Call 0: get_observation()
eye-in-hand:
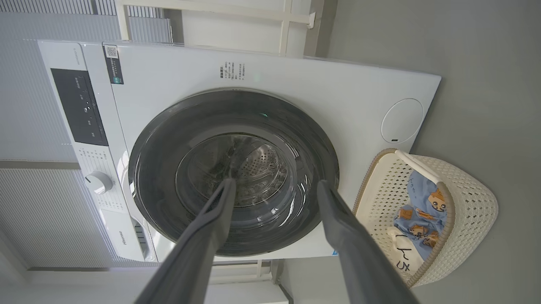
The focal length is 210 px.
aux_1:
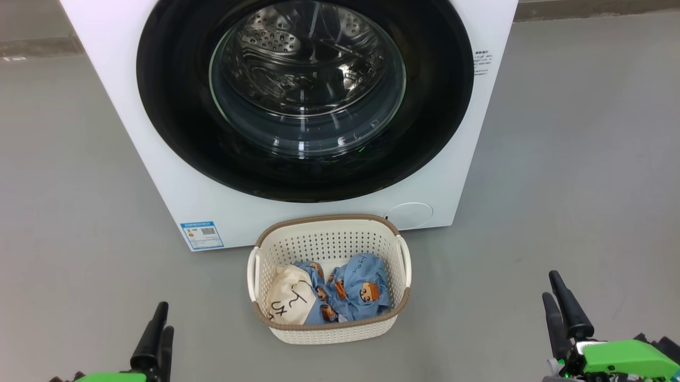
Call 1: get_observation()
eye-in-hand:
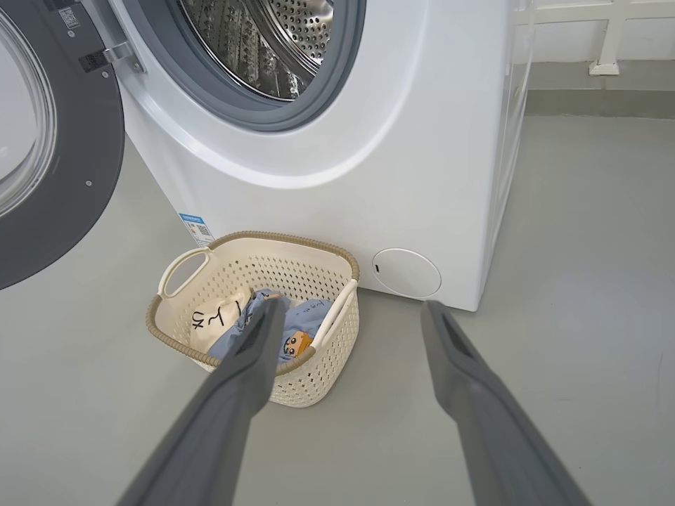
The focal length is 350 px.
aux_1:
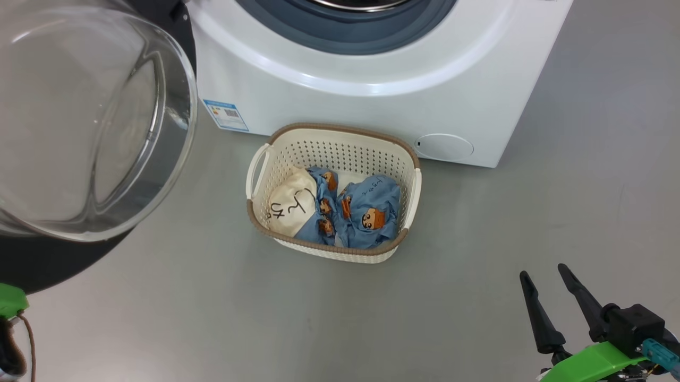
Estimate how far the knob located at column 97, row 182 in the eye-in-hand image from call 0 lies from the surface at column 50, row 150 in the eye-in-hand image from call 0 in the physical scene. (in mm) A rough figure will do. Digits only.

1237

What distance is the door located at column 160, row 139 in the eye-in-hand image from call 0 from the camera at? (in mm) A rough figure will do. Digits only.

387

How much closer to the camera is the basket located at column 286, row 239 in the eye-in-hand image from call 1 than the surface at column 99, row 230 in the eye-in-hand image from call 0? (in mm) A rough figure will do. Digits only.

952

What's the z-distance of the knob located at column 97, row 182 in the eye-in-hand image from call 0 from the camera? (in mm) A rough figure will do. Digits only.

449

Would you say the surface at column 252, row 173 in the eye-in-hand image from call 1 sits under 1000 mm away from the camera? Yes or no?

yes

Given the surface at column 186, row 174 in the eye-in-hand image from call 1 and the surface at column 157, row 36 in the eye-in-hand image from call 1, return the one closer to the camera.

surface at column 157, row 36 in the eye-in-hand image from call 1

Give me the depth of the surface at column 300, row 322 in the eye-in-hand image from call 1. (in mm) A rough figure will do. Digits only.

495

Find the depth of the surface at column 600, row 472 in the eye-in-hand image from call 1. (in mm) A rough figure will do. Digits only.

352

